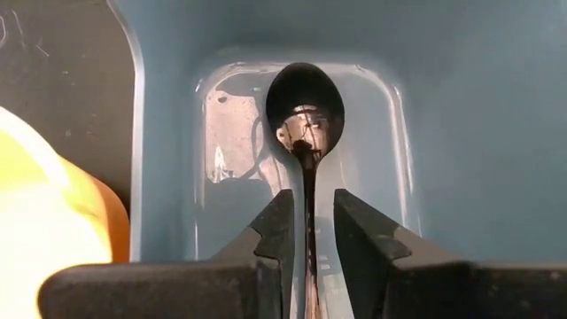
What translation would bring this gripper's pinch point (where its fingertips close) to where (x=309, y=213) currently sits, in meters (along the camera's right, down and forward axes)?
(0.002, 0.006, 0.020)

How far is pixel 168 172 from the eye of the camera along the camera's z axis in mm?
111

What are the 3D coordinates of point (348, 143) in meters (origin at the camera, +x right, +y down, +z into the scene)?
(0.034, -0.008, 0.149)

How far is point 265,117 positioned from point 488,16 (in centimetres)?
10.1

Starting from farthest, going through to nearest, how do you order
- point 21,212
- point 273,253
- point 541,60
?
point 21,212 > point 541,60 > point 273,253

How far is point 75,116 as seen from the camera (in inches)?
5.36

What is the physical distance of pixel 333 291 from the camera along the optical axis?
0.137 metres

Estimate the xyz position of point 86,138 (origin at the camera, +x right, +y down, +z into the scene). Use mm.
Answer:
(-93, -10, 135)

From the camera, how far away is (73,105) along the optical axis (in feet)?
0.448

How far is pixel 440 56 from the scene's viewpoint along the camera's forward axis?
0.133 m

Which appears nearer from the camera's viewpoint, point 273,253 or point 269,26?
point 273,253

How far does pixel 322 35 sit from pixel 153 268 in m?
0.133

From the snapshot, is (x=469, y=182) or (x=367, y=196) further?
(x=367, y=196)

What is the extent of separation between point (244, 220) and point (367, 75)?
102 millimetres

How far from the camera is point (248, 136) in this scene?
0.467 feet

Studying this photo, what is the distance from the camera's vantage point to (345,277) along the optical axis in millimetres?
89

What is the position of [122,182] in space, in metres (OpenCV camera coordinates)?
(-0.075, 0.011, 0.135)

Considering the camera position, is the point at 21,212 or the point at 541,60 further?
the point at 21,212

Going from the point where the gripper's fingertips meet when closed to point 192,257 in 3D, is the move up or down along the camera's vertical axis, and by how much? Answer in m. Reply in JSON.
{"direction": "down", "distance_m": 0.026}

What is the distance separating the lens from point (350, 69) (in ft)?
0.520

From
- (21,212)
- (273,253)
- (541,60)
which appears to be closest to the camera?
(273,253)

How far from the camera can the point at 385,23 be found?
13.5 cm

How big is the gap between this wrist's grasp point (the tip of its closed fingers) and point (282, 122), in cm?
4.2

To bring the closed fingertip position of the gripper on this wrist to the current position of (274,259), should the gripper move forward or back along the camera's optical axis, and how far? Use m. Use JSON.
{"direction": "back", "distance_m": 0.046}

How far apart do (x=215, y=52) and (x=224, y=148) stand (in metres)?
0.046

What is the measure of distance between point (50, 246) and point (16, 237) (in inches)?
0.51

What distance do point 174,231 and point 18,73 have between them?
10.9cm
